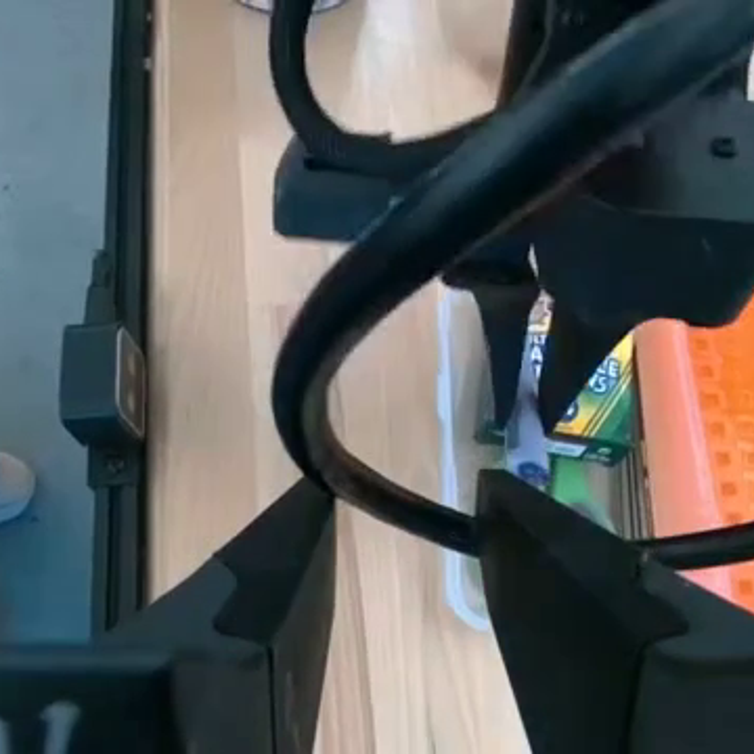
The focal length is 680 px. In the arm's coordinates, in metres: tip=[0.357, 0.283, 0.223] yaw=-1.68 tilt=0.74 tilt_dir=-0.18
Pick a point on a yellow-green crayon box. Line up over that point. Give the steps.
Yellow-green crayon box: pixel (593, 430)
Where the gripper would land: (344, 599)
Error right in the image ~ 0.117 m
Error up in the image ~ 0.075 m
Image right, in the arm's axes = (cos(yaw), sin(yaw)) = (cos(-1.68), sin(-1.68)) = (-0.109, -0.994)
Image up, in the arm's axes = (-sin(yaw), cos(yaw)) = (0.994, -0.109)
Move = error right * image right + error up * image up = 0.117 * (-0.109, -0.994) + 0.075 * (0.994, -0.109) = (0.062, -0.124) m
Goal = tip + move = (0.357, 0.283) + (0.062, -0.124) = (0.419, 0.159) m
Distance to move = sqrt(0.062**2 + (-0.124)**2) = 0.139 m
Lined up already (within 0.02 m)? 0.139 >= 0.02, so no
